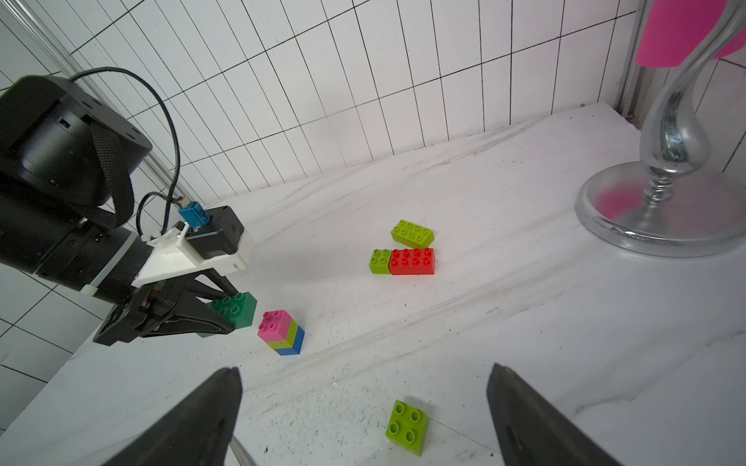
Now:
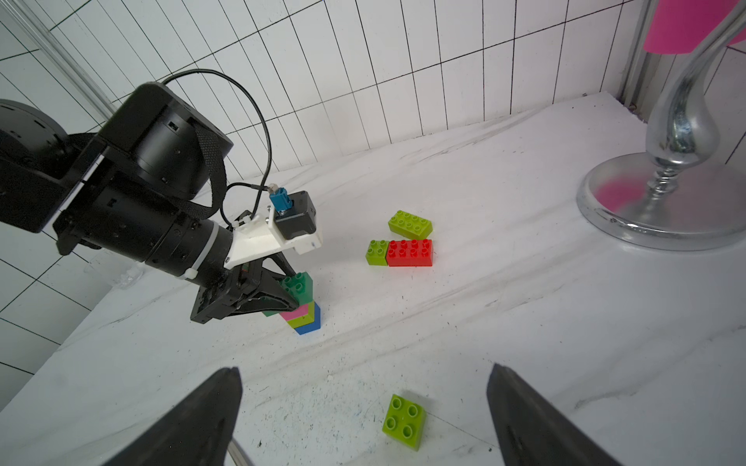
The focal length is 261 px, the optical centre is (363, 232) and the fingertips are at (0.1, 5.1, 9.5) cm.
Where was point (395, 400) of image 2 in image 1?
[398, 405]
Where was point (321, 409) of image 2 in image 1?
[326, 415]
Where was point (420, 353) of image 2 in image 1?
[422, 359]
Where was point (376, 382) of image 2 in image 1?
[380, 388]
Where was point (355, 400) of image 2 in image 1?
[359, 407]
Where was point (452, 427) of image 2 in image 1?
[454, 433]
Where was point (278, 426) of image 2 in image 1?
[284, 432]
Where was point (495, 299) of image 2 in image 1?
[496, 306]
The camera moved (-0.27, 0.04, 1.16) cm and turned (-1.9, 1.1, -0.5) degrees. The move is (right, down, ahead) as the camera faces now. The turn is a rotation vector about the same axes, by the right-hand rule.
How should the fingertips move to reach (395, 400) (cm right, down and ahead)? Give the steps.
Same point in image 1: (398, 405)
Lens distortion: small
With the camera's turn undone = (398, 405) rotated by (1.9, -1.1, 0.5) degrees = (391, 393)
Shift in y = 393 − 400 = -7 px, too small to triangulate
Estimated depth ≈ 25.5 cm
Right of the camera ≈ 3.2 cm
Down from the camera ≈ 15.3 cm
From the fingertips = (right, down, depth) − fingertips = (3.2, 15.3, 25.5) − (0.1, 5.1, 9.5) = (3.1, 10.2, 16.0) cm
Would the fingertips close on that exact spot? no
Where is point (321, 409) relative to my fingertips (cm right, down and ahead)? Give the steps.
Same point in image 1: (326, 415)
Lens distortion: small
With the camera's turn undone = (326, 415) rotated by (1.9, -1.1, 0.5) degrees = (320, 403)
Shift in y = 403 − 409 = -6 px, too small to triangulate
Estimated depth ≈ 29.1 cm
Right of the camera ≈ -4.6 cm
Down from the camera ≈ 18.3 cm
From the fingertips = (right, down, depth) − fingertips = (-4.6, 18.3, 29.1) − (0.1, 5.1, 9.5) = (-4.7, 13.2, 19.6) cm
Would the fingertips close on that exact spot? no
